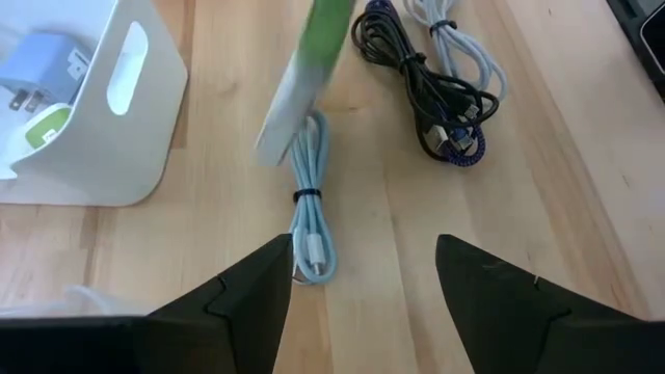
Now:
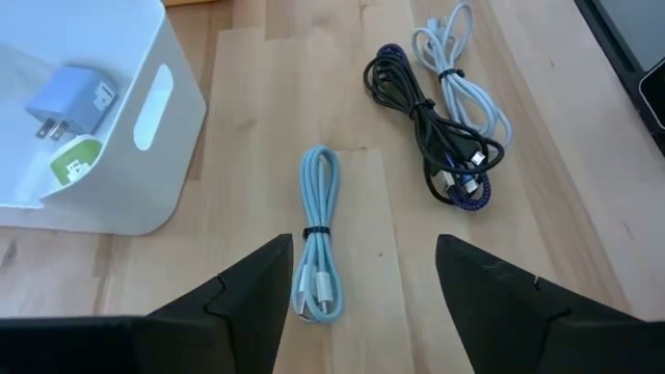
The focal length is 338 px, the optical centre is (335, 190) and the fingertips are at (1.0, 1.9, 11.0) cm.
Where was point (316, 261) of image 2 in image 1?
[307, 224]
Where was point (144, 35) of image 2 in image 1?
out of view
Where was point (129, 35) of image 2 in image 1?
out of view
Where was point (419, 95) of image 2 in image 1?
[409, 49]
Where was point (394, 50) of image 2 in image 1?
[383, 4]
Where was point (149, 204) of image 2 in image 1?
[133, 172]
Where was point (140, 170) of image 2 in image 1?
[118, 137]
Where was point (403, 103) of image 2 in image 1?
[393, 58]
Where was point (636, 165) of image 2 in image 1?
[636, 115]
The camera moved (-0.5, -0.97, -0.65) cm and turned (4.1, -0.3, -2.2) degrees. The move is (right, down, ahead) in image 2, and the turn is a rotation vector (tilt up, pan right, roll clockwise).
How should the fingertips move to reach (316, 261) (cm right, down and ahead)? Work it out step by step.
Same point in image 1: (307, 224)
Lens distortion: small, but the parallax is too slight for a reliable depth
Depth ~ 20.1 cm
Right of the camera = (x - centre x) * depth / focal length = (316 - 335) * 20.1 / 338 = -1.1 cm
Down from the camera = (y - centre y) * depth / focal length = (261 - 190) * 20.1 / 338 = 4.2 cm
From the fingertips = (right, down, depth) - fingertips = (-1.1, 4.2, 20.1) - (1.0, 1.9, 11.0) = (-2.1, 2.3, 9.1) cm
Would closing now pinch that exact spot? no
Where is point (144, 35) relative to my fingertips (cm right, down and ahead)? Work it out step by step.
Same point in image 1: out of view, so can't triangulate
Depth ~ 23.6 cm
Right of the camera ~ -13.5 cm
Down from the camera ~ -11.0 cm
From the fingertips = (right, down, depth) - fingertips = (-13.5, -11.0, 23.6) - (1.0, 1.9, 11.0) = (-14.5, -12.9, 12.6) cm
Would closing now pinch that exact spot? no
